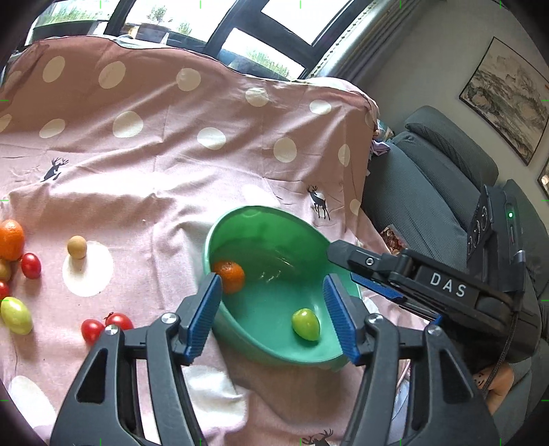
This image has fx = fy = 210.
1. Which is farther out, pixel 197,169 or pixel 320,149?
Pixel 320,149.
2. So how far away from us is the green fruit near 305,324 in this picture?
238 millimetres.
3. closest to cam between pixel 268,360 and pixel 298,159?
Pixel 268,360.
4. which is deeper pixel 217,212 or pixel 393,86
Pixel 393,86.
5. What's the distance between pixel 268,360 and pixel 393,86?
1486 millimetres.
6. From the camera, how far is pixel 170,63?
349 millimetres.
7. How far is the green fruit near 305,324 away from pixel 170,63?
599 millimetres.
